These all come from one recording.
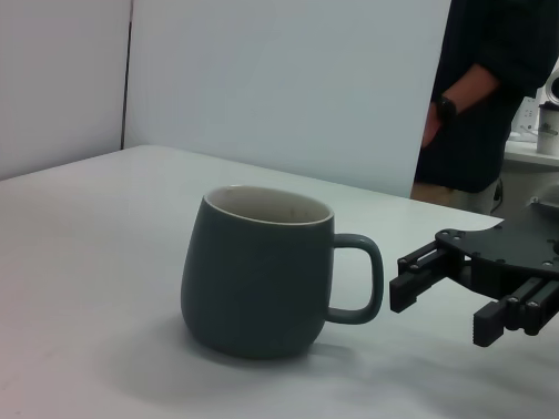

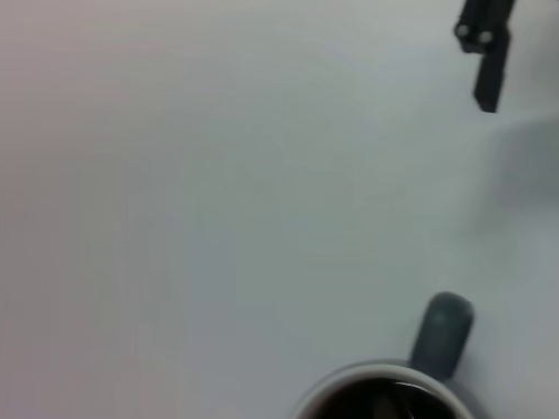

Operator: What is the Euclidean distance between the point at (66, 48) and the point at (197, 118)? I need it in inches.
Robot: about 4.3 inches
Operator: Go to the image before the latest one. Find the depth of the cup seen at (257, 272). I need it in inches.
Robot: about 15.2 inches
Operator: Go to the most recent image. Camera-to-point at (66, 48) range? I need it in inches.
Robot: about 17.5 inches
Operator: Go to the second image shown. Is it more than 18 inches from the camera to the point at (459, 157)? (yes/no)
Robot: no
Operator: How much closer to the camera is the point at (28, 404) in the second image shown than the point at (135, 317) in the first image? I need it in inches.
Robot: 2.5 inches
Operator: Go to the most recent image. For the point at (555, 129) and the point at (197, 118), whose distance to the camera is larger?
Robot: the point at (197, 118)
